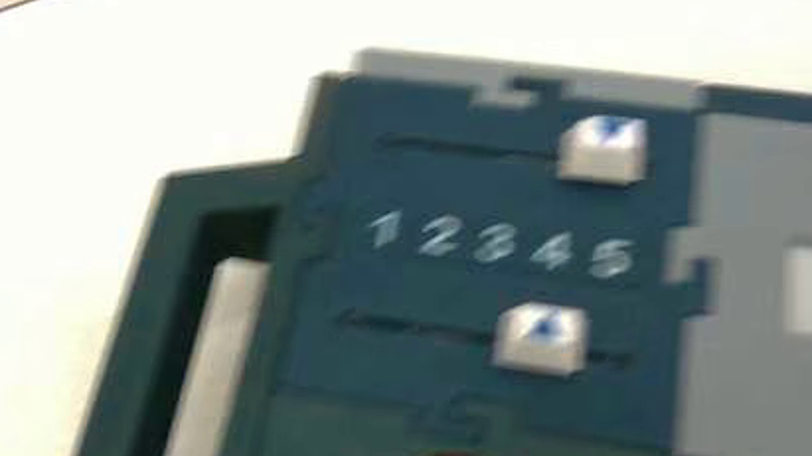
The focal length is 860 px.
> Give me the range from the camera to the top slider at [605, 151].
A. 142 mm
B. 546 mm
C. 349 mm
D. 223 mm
D. 223 mm
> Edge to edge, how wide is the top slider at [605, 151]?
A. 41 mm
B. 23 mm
B. 23 mm
